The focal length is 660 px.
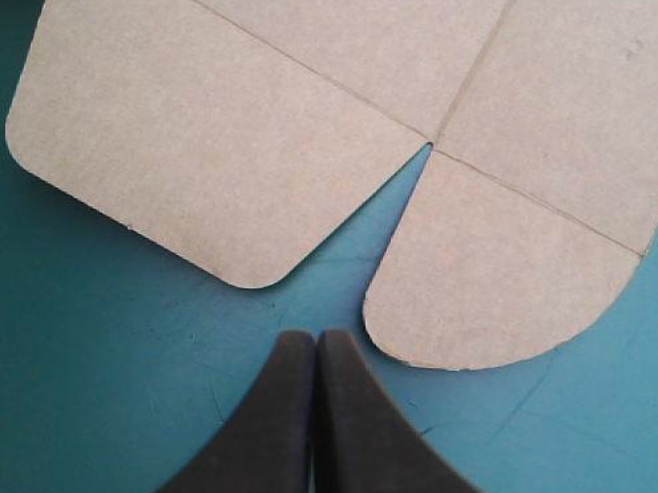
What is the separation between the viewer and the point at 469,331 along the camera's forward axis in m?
0.27

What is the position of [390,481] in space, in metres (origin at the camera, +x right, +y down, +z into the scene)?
(0.007, 0.026, 0.075)

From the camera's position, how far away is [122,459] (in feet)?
0.87

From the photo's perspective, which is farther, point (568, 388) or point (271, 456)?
point (568, 388)

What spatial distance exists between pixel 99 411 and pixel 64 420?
0.01 m

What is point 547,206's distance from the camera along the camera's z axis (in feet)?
0.90

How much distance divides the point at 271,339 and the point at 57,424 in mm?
91

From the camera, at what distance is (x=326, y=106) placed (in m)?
0.27

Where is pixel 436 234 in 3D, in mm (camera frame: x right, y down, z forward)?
(44, -5, 271)

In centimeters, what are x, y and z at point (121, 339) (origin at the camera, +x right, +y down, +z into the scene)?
(-8.5, 3.8, 27.0)

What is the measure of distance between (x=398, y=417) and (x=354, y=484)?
0.02 meters

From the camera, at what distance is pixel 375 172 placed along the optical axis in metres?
0.27

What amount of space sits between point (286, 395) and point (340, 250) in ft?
0.60

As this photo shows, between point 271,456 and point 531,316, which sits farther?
point 531,316

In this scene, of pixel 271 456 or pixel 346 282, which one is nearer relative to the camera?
pixel 271 456

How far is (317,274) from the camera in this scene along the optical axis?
27.5 cm

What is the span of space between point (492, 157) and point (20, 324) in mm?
204

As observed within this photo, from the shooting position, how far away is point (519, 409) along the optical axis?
272 millimetres

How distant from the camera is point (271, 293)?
27.3cm

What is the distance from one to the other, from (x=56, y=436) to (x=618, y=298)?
23.4 cm

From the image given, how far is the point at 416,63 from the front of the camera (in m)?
0.27
